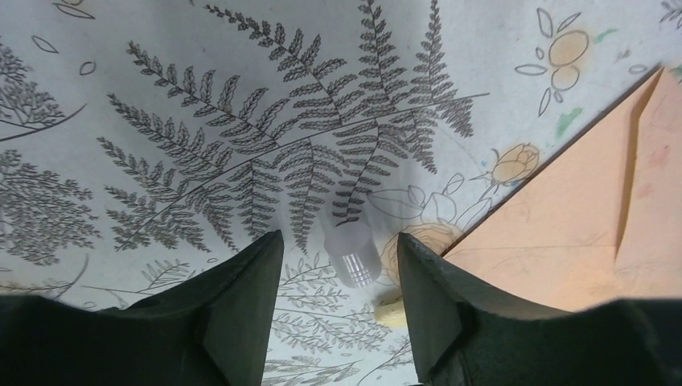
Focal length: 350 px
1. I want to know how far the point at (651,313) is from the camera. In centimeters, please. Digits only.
3.3
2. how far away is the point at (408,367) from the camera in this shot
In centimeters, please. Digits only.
21.3
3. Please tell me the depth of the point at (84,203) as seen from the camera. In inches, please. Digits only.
5.4
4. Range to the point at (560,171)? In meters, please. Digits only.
0.139
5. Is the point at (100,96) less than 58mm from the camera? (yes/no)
No.
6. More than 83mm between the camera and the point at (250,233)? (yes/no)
Yes.
